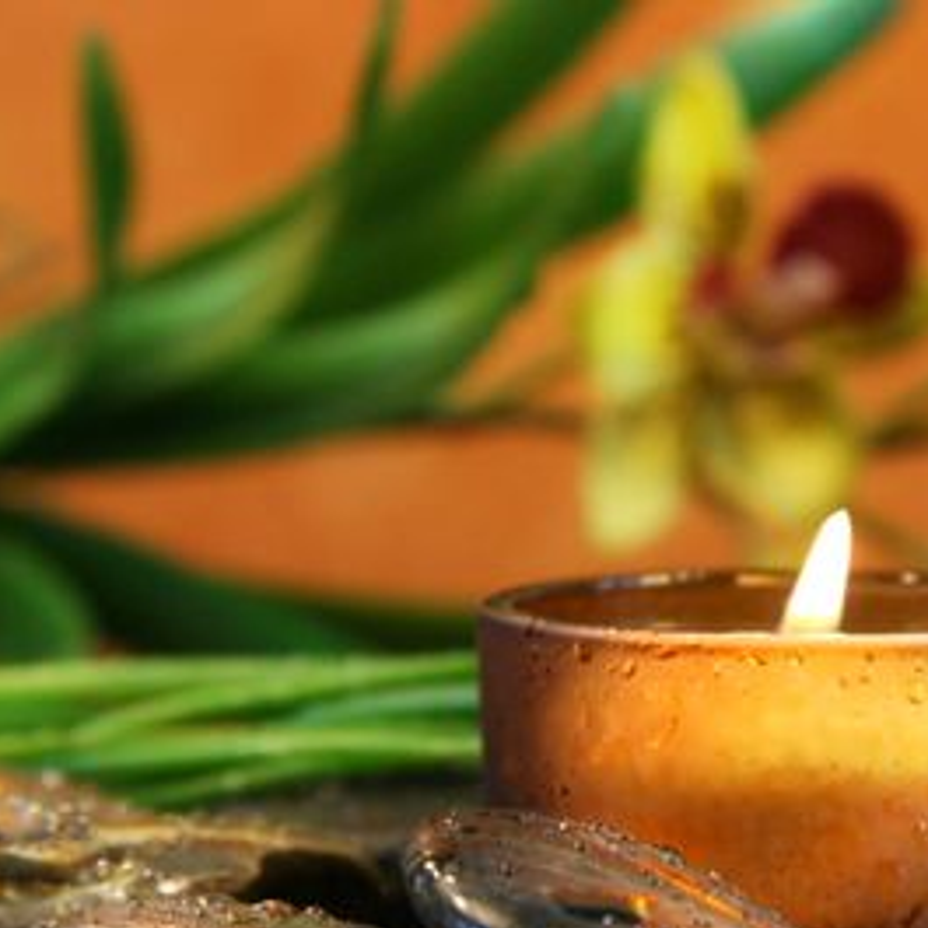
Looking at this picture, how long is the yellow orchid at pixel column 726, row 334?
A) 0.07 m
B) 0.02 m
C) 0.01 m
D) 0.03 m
A) 0.07 m
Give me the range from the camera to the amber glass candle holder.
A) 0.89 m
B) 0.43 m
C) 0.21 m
B) 0.43 m
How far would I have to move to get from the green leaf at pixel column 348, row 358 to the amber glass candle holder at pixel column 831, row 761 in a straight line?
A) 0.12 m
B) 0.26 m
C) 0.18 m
B) 0.26 m
